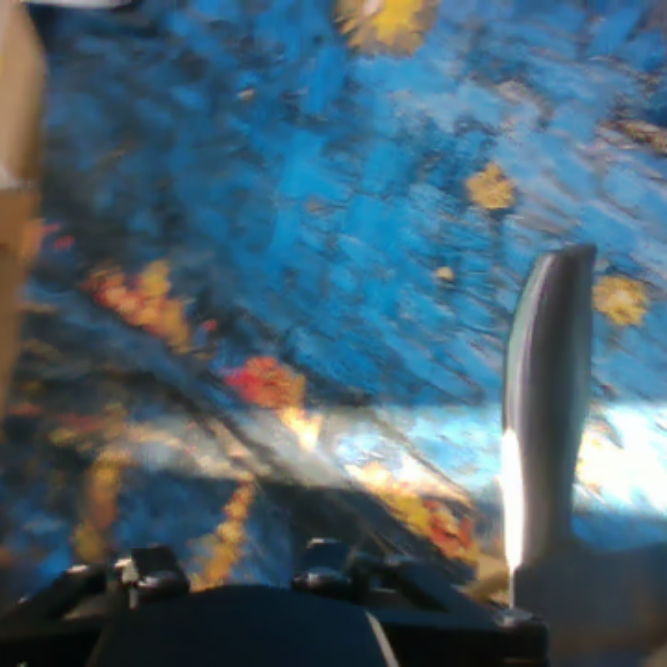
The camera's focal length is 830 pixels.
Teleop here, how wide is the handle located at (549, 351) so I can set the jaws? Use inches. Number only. 1.3
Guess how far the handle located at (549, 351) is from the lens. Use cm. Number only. 30.8
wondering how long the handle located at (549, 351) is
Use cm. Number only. 11.4
